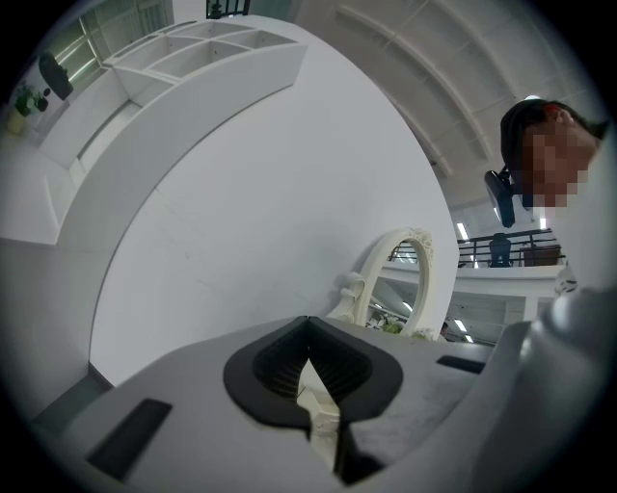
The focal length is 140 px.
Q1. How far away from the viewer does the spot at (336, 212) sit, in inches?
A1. 21.9 inches.

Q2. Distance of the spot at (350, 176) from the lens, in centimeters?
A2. 59.7 centimeters.

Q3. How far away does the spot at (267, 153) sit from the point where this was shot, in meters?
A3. 0.487 meters.

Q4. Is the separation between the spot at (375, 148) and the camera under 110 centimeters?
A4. Yes.

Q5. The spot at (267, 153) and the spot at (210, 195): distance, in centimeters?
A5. 26.1 centimeters.

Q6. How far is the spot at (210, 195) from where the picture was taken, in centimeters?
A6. 41.7 centimeters.

